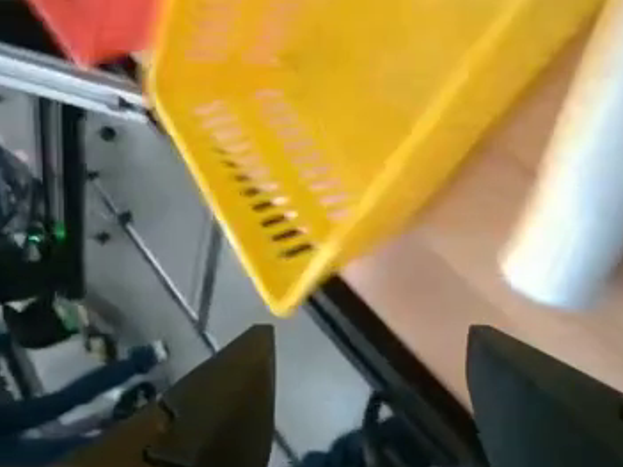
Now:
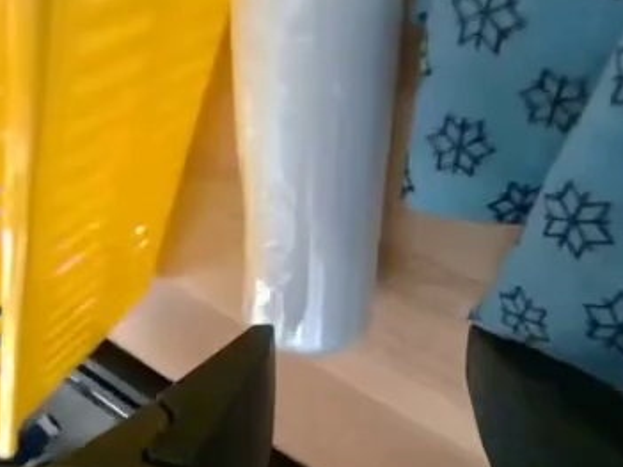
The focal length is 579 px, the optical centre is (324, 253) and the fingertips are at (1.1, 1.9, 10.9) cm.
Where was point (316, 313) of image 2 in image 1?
[565, 273]
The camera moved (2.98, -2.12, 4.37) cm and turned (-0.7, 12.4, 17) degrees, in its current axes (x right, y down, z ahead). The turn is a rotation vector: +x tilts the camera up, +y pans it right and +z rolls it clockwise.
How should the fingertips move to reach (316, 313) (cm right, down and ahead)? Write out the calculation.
Same point in image 1: (565, 273)
Lens distortion: small
Without the rotation = (565, 273) rotated by (0.7, -12.4, -17) degrees = (425, 216)
Disparity in x = 425 - 316 = 109 px
Pixels from centre = 425 - 324 = 101 px
Depth = (focal length · move right - pixels from centre · move ahead) / disparity = (579 · 2.98 - 101 · 4.37) / 109 = (1725.42 - 441.37) / 109 = 1284.05 / 109 = 11.8 cm
Right of the camera = (x - centre x) · depth / focal length = (316 - 324) · 11.8 / 579 = -0.2 cm
Down from the camera = (y - centre y) · depth / focal length = (313 - 253) · 11.8 / 579 = 1.2 cm
Offset = (right, down, depth) - fingertips = (-0.2, 1.2, 11.8) - (1.1, 1.9, 10.9) = (-1.3, -0.7, 0.9) cm
Between the fingers? maybe
